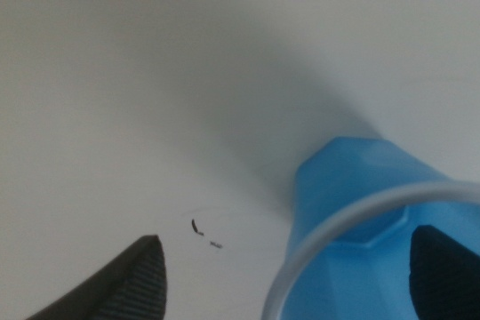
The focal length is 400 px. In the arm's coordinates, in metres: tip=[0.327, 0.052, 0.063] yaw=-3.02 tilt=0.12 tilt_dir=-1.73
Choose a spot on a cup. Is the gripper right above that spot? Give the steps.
Cup: pixel (349, 192)
Going straight down, the gripper lands at: (285, 200)
Offset right in the picture ≈ 0.026 m
Offset up in the picture ≈ 0.004 m
Picture right, in the arm's axes = (cos(yaw), sin(yaw)) = (cos(-3.02), sin(-3.02)) = (-0.993, -0.121)
Picture up, in the arm's axes = (-sin(yaw), cos(yaw)) = (0.121, -0.993)
Move = offset right * picture right + offset up * picture up = 0.026 * (-0.993, -0.121) + 0.004 * (0.121, -0.993) = (-0.025, -0.007) m
Goal = tip + move = (0.327, 0.052) + (-0.025, -0.007) = (0.302, 0.045) m
Length of the move = sqrt((-0.025)^2 + (-0.007)^2) = 0.026 m
Lined up (within 0.02 m)? 0.026 >= 0.02, so no
